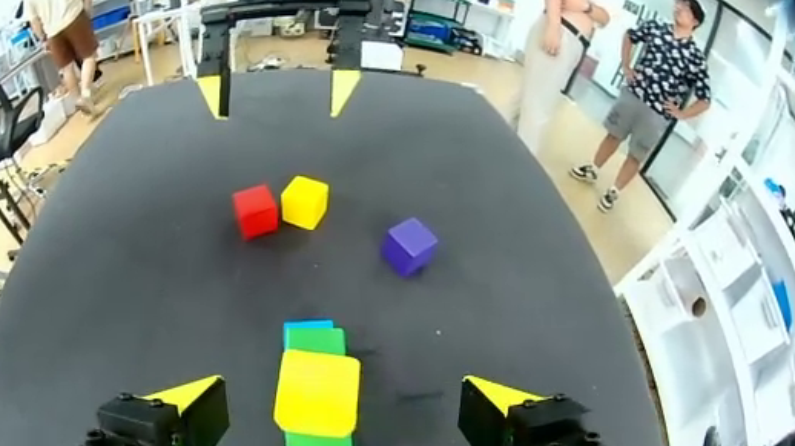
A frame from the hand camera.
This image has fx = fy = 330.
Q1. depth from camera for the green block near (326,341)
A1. about 15.8cm

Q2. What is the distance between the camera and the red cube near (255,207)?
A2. about 25.2cm

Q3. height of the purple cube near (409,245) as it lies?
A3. about 2.9cm

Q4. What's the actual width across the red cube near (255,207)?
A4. about 3.4cm

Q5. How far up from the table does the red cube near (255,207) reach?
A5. about 2.8cm

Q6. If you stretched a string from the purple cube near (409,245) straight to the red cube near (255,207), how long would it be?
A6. about 12.6cm

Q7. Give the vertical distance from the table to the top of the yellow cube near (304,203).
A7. about 2.9cm

